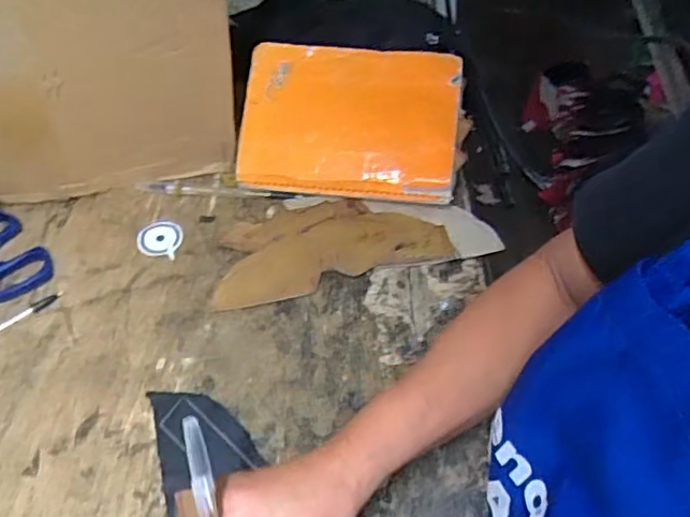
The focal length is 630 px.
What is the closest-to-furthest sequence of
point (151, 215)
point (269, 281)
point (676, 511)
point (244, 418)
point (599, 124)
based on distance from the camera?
point (676, 511), point (244, 418), point (269, 281), point (151, 215), point (599, 124)

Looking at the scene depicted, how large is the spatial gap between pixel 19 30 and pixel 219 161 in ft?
0.703

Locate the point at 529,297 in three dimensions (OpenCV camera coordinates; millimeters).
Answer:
(118, 25, 404)

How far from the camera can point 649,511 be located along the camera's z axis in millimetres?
247

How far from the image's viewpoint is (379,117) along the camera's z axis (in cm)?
57.7

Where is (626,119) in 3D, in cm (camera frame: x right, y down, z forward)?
(70.1, -34.6, 157.5)

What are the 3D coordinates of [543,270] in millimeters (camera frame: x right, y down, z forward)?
(130, 8, 411)

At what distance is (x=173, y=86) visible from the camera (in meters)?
0.513

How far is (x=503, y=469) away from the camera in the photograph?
1.199 feet

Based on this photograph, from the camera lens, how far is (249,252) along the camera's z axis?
0.544 m

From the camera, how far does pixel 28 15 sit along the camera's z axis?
422 millimetres

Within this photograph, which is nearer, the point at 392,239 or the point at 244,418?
the point at 244,418

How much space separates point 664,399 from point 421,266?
0.986ft

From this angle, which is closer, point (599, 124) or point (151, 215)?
point (151, 215)

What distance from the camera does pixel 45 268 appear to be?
534 mm

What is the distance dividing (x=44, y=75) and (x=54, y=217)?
0.158 m

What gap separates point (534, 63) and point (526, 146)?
1.786 ft

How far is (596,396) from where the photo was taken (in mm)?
279

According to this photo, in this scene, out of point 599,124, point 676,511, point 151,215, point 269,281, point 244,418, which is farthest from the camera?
point 599,124

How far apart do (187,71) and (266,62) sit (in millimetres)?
111

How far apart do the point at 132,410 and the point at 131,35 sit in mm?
276

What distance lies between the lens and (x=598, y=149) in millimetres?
1507

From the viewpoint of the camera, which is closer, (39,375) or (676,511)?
(676,511)
